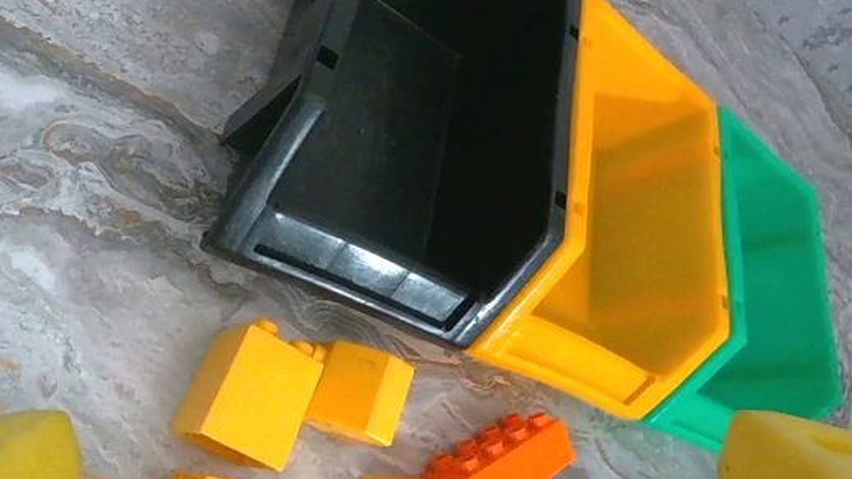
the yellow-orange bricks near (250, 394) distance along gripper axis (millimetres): 94
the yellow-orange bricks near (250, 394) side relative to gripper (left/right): left
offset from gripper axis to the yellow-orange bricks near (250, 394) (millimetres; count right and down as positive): [-48, 74]
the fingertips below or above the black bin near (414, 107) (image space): below
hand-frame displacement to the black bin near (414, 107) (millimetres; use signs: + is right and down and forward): [9, 26, 253]
